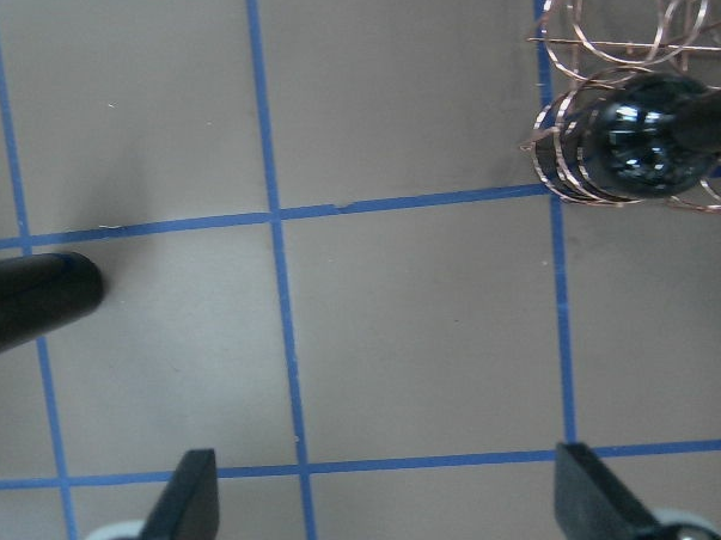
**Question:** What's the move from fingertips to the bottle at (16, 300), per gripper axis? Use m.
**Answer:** The three-part move needed to put the fingertips on the bottle at (16, 300) is 0.248 meters left, 0.002 meters up and 0.242 meters forward.

